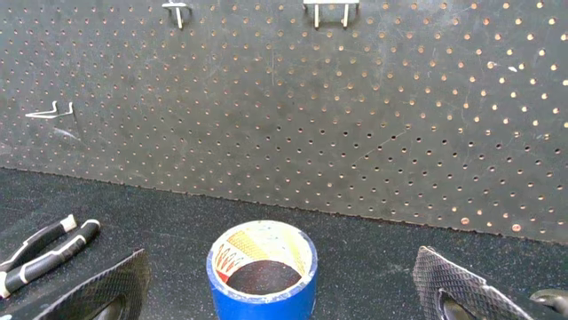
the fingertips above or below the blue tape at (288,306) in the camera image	above
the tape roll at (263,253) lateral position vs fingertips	left: 22 mm
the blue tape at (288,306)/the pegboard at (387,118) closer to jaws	the blue tape
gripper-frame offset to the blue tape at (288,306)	right: 3 mm; down: 117 mm; forward: 62 mm
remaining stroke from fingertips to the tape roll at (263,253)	139 mm
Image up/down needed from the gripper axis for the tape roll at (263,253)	down
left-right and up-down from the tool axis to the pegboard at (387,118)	right: 109 mm; down: 33 mm
